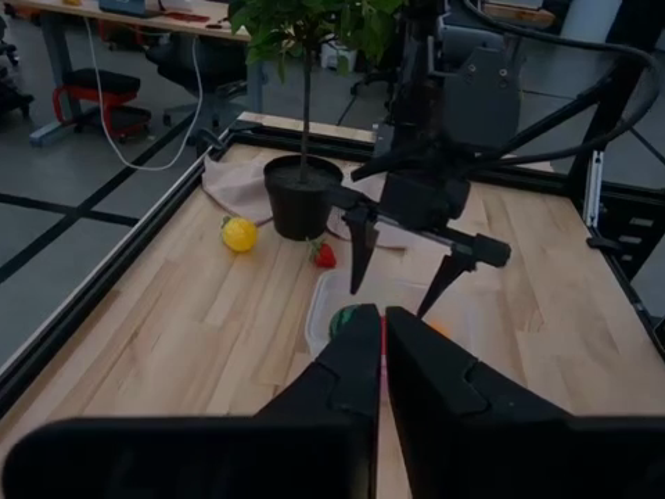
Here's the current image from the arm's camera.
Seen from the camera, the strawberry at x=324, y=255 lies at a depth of 25.6 inches.
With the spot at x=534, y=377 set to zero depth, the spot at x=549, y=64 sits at 189.8 inches.
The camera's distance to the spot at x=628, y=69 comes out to 30.6 inches.
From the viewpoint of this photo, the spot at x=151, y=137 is 112.4 inches away.
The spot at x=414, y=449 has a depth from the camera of 3.1 inches.
